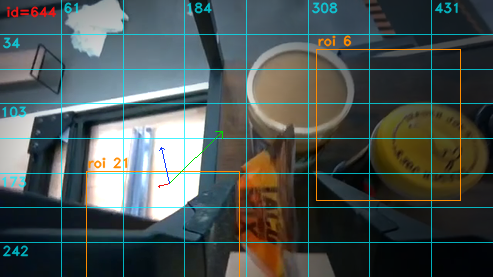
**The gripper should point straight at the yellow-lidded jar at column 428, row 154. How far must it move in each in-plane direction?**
right 7.7 cm, up 0.9 cm

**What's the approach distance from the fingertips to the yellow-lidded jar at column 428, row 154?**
~1.4 cm

